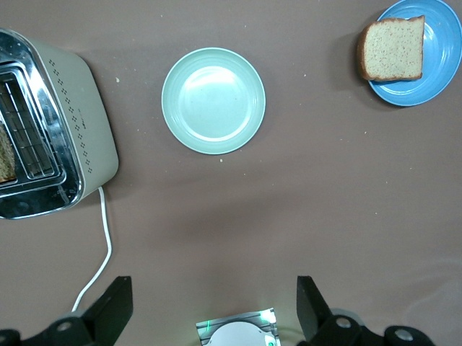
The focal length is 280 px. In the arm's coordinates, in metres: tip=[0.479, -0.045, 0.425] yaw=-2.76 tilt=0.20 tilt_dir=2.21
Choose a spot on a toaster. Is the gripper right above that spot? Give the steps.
Toaster: pixel (58, 140)
Going straight down, the gripper lands at: (217, 150)
Gap right in the picture ≈ -0.215 m
Gap up in the picture ≈ 0.052 m
Picture right, in the arm's axes = (cos(yaw), sin(yaw)) = (cos(-2.76), sin(-2.76)) = (-0.928, -0.372)
Picture up, in the arm's axes = (-sin(yaw), cos(yaw)) = (0.372, -0.928)
Move = gap right × picture right + gap up × picture up = -0.215 × (-0.928, -0.372) + 0.052 × (0.372, -0.928) = (0.219, 0.032) m
New position = tip + move = (0.479, -0.045) + (0.219, 0.032) = (0.698, -0.013) m
Length of the move = √(0.219² + 0.032²) = 0.221 m
Lined up (within 0.02 m)? 0.221 ≥ 0.02, so no
